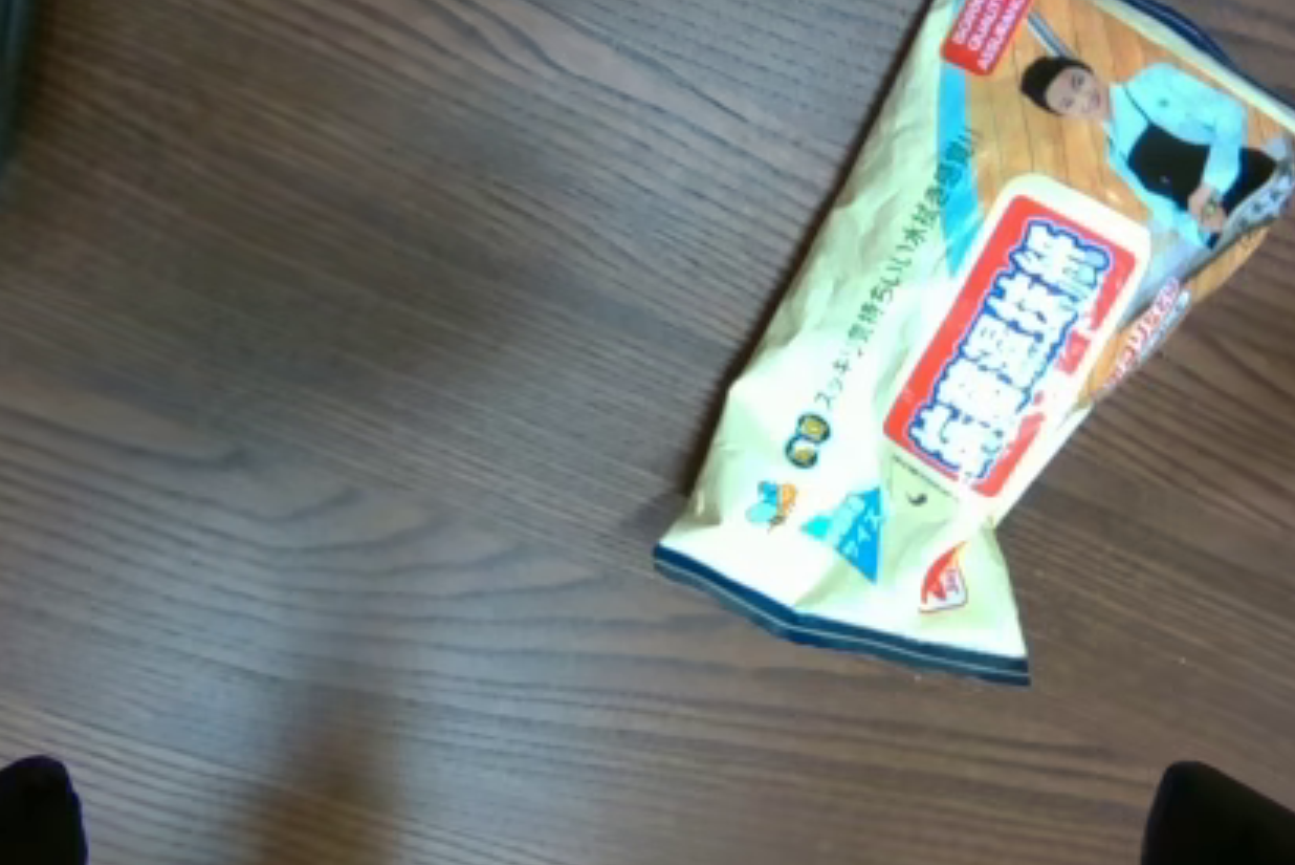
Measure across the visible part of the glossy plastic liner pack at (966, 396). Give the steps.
Physical size ≈ 22.7 cm
Opposite edges: (834, 647), (1171, 11)
Size in pixels = √((1171 - 834)² + (647 - 11)²) = 720 px
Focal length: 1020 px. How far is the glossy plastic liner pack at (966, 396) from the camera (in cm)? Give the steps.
Distance from the camera = focal length · physical size / size in pixels = 1020 · 22.7 / 720 = 32.2 cm
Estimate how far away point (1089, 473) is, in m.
0.38
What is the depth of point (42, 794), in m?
0.09
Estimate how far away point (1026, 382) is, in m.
0.31
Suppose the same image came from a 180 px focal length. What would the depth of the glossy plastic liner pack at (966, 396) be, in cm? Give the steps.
Distance from the camera = focal length · physical size / size in pixels = 180 · 22.7 / 720 = 5.7 cm
